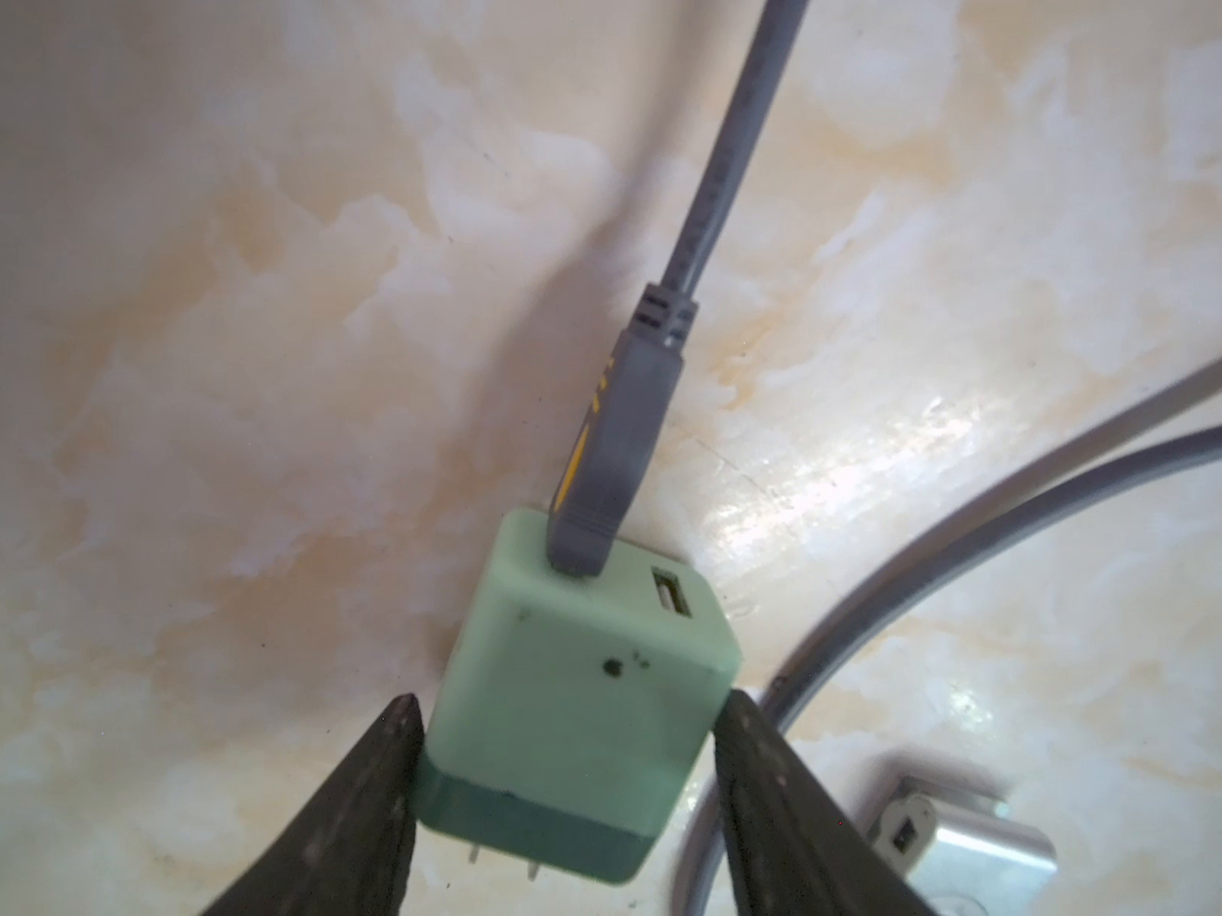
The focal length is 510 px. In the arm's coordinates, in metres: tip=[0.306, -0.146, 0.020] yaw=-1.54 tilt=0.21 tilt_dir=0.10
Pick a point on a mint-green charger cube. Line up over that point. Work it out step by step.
Mint-green charger cube: at (585, 658)
Going straight down, the gripper lands at: (563, 728)
Gap right in the image ≈ 0.004 m
Gap up in the image ≈ 0.027 m
Image right, in the arm's axes = (cos(yaw), sin(yaw)) = (cos(-1.54), sin(-1.54)) = (0.031, -1.000)
Image up, in the arm's axes = (-sin(yaw), cos(yaw)) = (1.000, 0.031)
Move = gap right × image right + gap up × image up = 0.004 × (0.031, -1.000) + 0.027 × (1.000, 0.031) = (0.027, -0.003) m
New position = tip + move = (0.306, -0.146) + (0.027, -0.003) = (0.333, -0.149) m
Length of the move = √(0.027² + (-0.003)²) = 0.027 m
Already lined up (within 0.02 m)? 0.027 ≥ 0.02, so no
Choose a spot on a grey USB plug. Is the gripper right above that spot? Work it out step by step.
Grey USB plug: at (610, 444)
Going straight down, the gripper lands at: (563, 728)
Gap right in the image ≈ 0.007 m
Gap up in the image ≈ 0.055 m
Image right, in the arm's axes = (cos(yaw), sin(yaw)) = (cos(-1.54), sin(-1.54)) = (0.031, -1.000)
Image up, in the arm's axes = (-sin(yaw), cos(yaw)) = (1.000, 0.031)
Move = gap right × image right + gap up × image up = 0.007 × (0.031, -1.000) + 0.055 × (1.000, 0.031) = (0.055, -0.005) m
New position = tip + move = (0.306, -0.146) + (0.055, -0.005) = (0.361, -0.151) m
Length of the move = √(0.055² + (-0.005)²) = 0.055 m
Lined up (within 0.02 m)? 0.055 ≥ 0.02, so no
